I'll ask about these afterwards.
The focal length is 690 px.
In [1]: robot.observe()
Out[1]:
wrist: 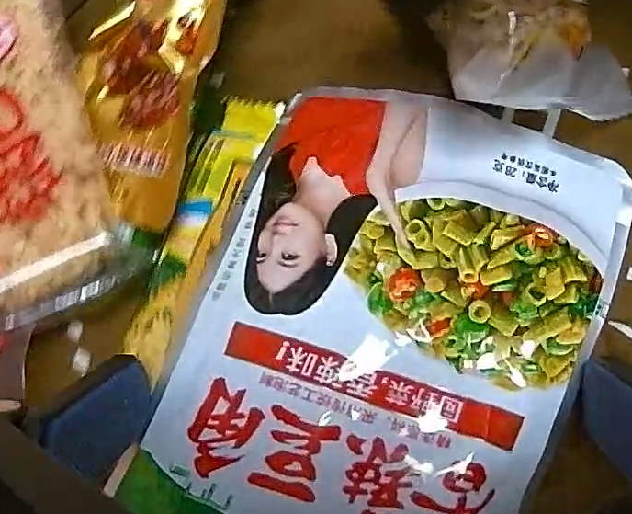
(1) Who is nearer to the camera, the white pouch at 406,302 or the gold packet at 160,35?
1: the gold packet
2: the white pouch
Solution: 2: the white pouch
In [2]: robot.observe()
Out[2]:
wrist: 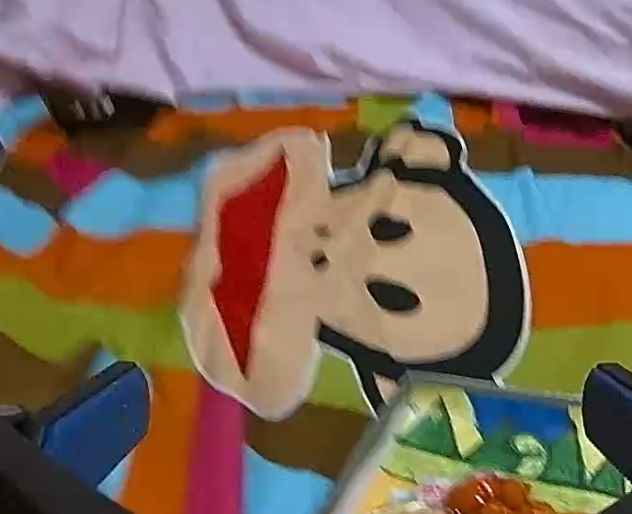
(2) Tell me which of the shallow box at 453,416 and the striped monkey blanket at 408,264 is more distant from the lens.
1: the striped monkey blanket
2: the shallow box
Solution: 1: the striped monkey blanket
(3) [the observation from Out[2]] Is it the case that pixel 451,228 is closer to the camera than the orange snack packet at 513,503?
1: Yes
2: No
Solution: 2: No
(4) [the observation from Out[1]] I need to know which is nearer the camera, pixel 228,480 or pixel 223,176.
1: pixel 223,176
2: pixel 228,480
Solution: 2: pixel 228,480
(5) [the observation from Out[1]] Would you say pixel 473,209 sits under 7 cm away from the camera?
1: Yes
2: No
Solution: 2: No
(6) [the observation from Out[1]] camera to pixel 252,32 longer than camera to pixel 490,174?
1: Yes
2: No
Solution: 1: Yes
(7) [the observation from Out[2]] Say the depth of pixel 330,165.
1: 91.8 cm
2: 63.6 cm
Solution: 2: 63.6 cm
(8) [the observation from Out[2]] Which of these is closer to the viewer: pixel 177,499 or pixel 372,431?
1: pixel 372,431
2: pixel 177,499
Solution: 2: pixel 177,499
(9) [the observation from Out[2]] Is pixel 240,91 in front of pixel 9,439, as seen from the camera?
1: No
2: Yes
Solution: 1: No
